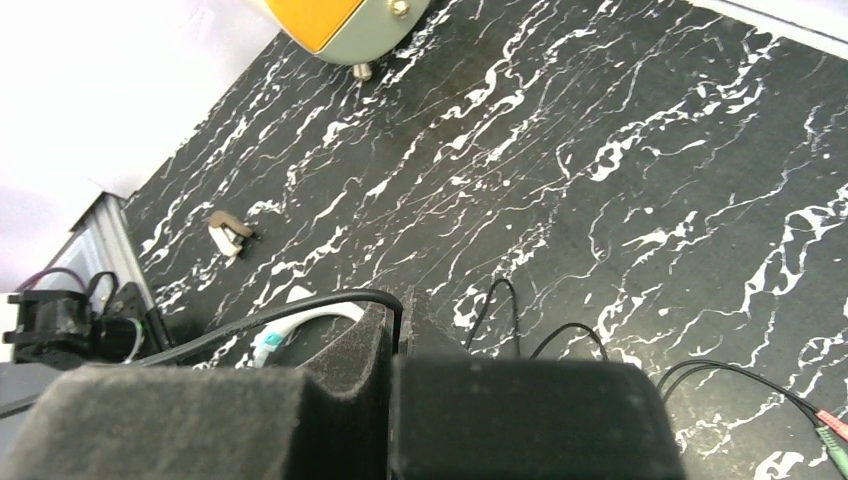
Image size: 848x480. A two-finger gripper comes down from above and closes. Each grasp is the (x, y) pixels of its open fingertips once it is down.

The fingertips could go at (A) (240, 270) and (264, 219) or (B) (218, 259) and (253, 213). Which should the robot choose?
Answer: B

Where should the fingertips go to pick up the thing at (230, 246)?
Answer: [[218, 257], [249, 212]]

